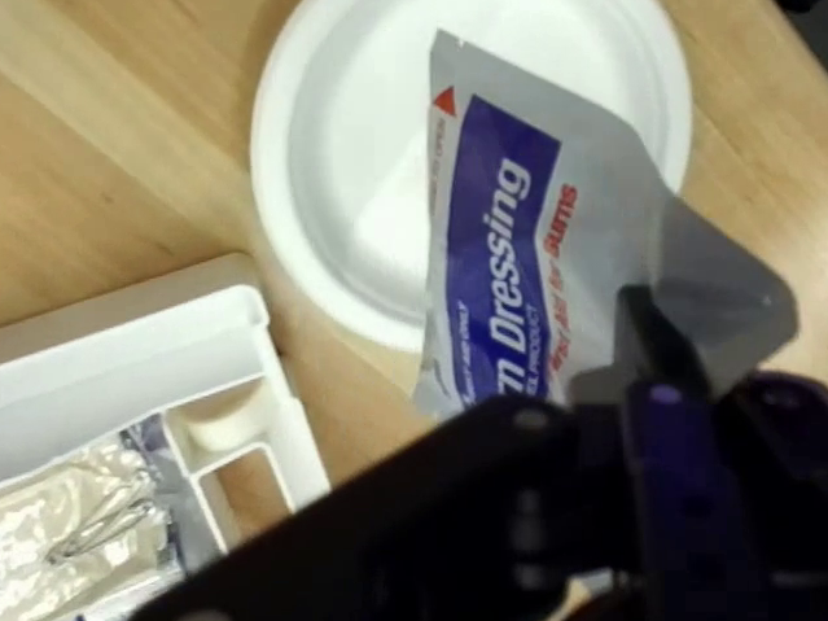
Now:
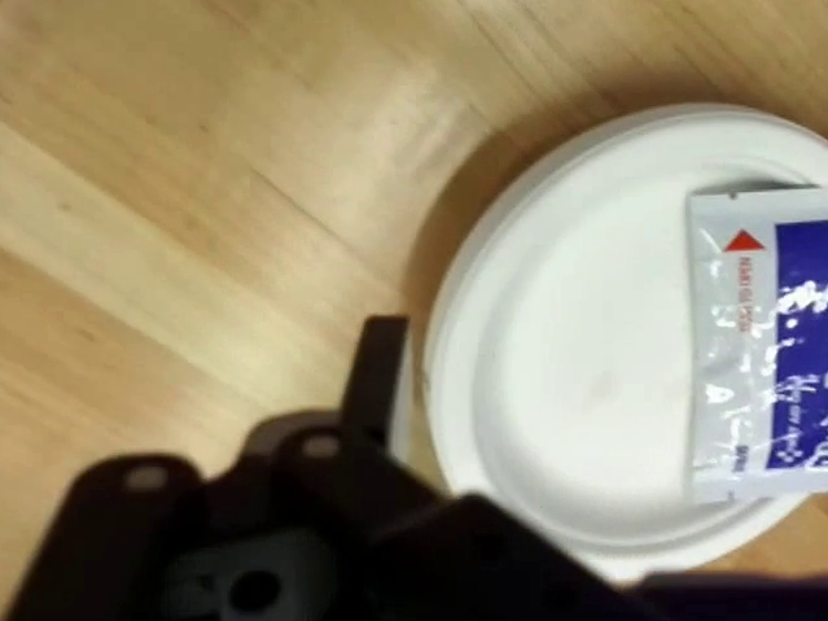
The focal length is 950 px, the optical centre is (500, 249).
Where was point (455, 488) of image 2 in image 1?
[279, 246]
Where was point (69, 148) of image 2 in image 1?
out of view
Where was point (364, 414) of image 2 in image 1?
on the gripper
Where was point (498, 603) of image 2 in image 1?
on the gripper
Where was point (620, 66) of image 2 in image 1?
out of view
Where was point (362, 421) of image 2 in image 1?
on the gripper
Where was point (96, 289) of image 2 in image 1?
out of view
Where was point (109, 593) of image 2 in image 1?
on the gripper
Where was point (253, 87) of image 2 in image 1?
out of view
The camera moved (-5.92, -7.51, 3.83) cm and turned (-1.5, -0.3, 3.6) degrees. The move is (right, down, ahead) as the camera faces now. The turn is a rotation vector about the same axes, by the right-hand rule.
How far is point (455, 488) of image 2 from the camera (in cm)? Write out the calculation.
Same point in image 1: (279, 246)
Lens distortion: small
Without the rotation = (279, 246) rotated by (1.5, 0.3, -3.6) degrees = (284, 235)
Shift in y = 235 − 488 = -253 px
Pixels from centre = 235 − 249 = -14 px
Depth = (focal length × move down − pixels from centre × move ahead) / shift = (950 × (-7.51) − (-14) × 3.83) / (-253) = (-7134.5 − (-53.62)) / (-253) = -7080.88 / (-253) = 28.0 cm
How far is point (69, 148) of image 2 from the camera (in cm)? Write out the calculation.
Same point in image 1: out of view, so can't triangulate
Depth by eye ≈ 23.7 cm
